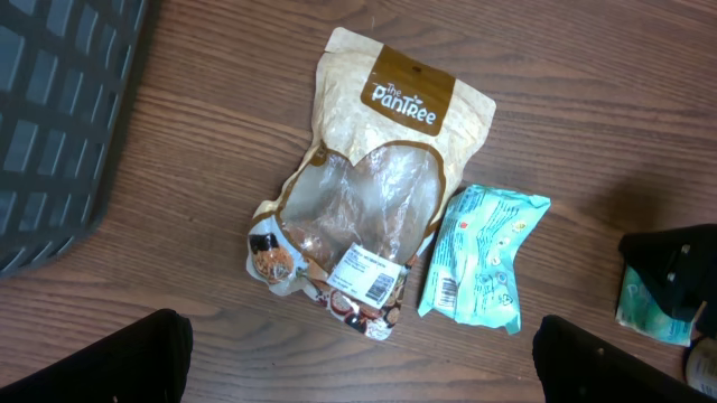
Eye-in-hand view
hand lateral shift for the teal packet at pixel (494,214) = Right 4.2 in
forward gap from the jaw tips along the gripper's axis to the teal packet at pixel (494,214) = 7.2 in
the brown Pantree pouch at pixel (340,235) left or right of hand = Left
